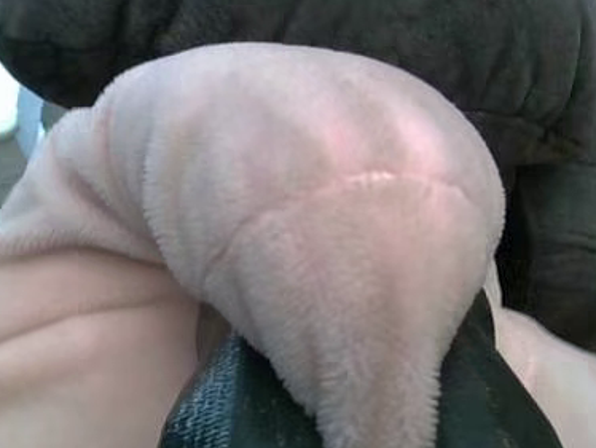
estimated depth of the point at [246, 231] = 64 millimetres.
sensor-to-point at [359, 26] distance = 219 millimetres.
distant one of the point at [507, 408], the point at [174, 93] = The point at [174, 93].
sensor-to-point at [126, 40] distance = 220 millimetres.
